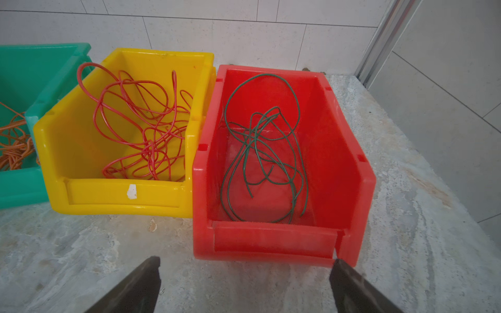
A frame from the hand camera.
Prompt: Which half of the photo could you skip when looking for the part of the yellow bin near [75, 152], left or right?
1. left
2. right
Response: 2. right

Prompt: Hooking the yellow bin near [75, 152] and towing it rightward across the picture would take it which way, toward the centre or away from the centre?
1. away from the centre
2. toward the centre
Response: 2. toward the centre

